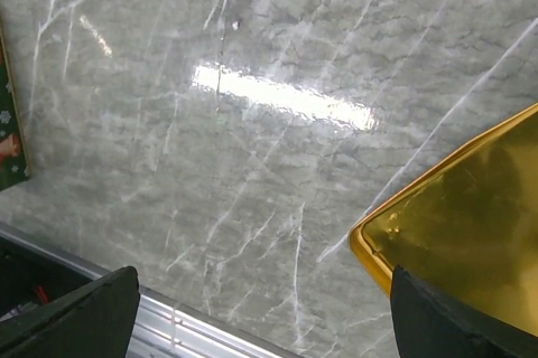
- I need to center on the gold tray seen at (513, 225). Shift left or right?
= right
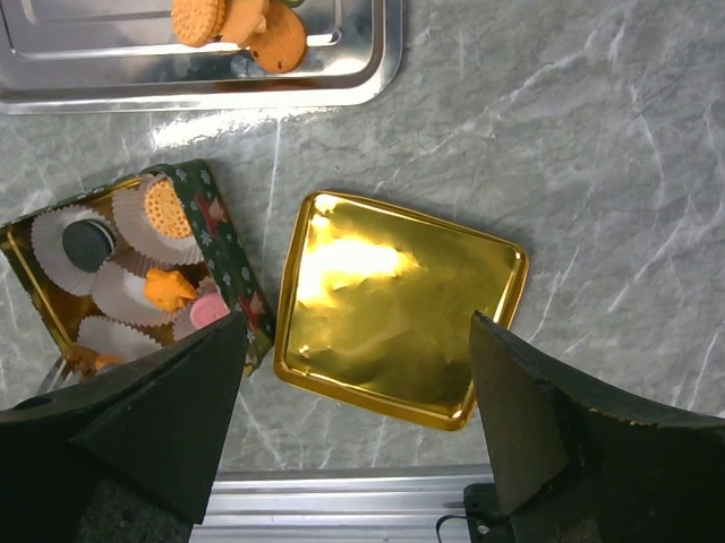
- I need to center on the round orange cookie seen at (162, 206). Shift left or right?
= left
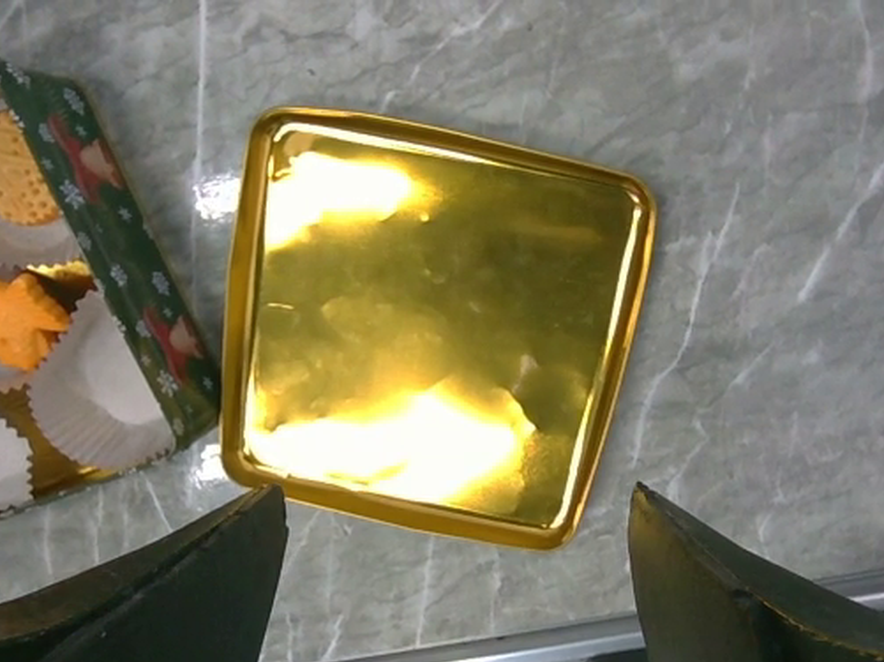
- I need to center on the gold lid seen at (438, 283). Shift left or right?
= left
